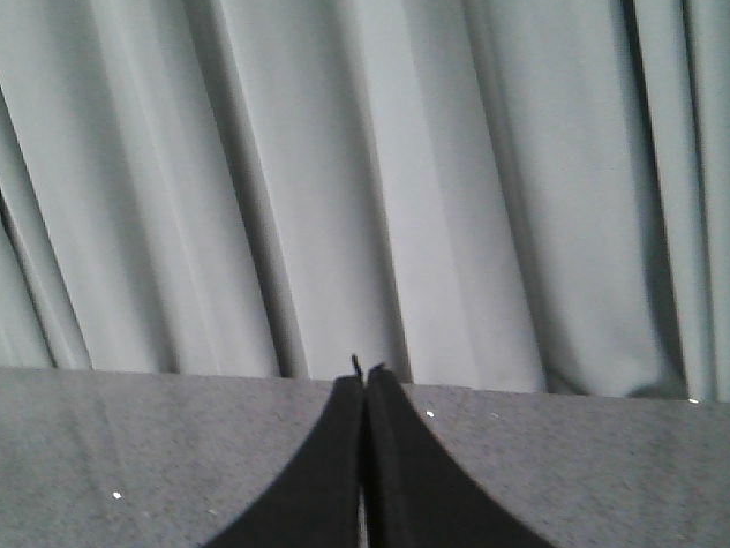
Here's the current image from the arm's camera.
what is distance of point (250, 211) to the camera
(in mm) 616 mm
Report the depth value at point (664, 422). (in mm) 461 mm
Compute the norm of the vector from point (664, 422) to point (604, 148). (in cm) 22.9 cm
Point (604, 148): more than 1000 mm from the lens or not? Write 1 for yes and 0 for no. 0
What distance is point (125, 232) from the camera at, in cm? 67.2 cm
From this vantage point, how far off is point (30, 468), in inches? 21.3 in
